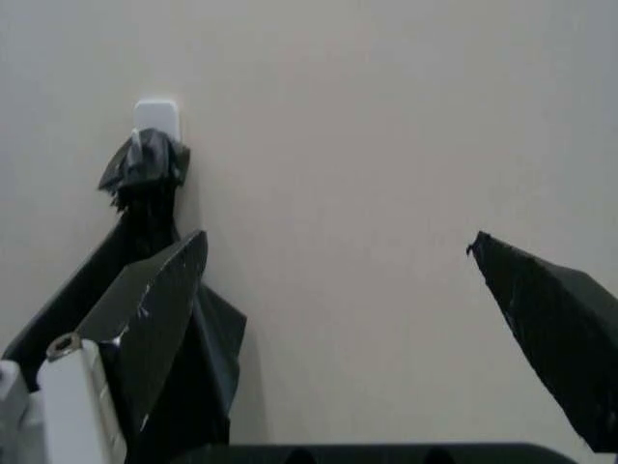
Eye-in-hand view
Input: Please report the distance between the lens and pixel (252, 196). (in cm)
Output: 33.0 cm.
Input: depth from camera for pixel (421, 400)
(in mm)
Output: 314 mm.
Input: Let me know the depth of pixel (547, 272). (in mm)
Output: 85 mm.
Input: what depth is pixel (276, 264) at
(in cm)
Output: 33.2 cm.
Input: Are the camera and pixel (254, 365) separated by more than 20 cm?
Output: Yes.
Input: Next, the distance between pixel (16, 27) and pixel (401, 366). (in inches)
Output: 20.6 in.
